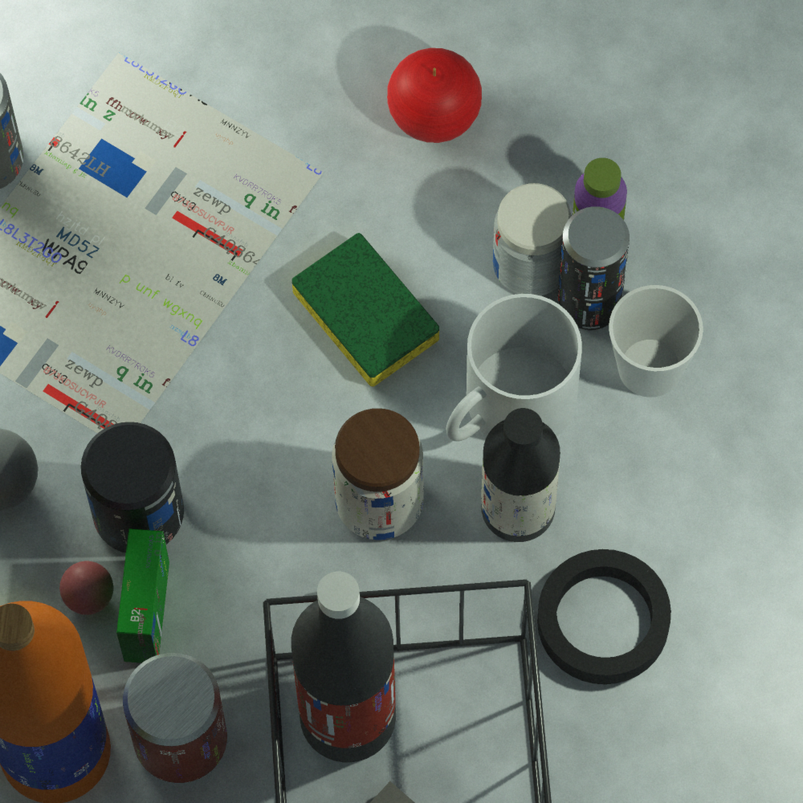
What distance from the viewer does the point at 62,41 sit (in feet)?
9.86

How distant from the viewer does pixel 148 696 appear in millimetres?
2669

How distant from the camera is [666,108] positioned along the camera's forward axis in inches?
117.18

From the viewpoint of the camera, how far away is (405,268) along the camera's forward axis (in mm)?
2922

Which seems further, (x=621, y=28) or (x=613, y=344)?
(x=621, y=28)

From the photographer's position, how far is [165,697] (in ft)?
8.75

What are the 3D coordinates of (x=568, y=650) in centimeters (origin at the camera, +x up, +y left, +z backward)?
(-19.6, -13.1, -277.0)

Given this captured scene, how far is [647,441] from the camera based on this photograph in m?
2.86

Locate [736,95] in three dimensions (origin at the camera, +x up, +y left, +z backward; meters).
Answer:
(0.259, -0.284, -2.980)

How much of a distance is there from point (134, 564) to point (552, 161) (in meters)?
0.52

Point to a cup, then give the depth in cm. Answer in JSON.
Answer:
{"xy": [654, 338], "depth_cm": 288.9}

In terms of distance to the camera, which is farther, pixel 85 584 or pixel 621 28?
pixel 621 28

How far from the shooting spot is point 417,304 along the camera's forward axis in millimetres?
2882

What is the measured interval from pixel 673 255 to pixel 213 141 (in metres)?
0.40

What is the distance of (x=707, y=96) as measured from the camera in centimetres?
298.0

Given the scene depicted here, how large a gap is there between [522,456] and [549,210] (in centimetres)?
24.4

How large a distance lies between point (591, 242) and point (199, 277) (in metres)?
0.35
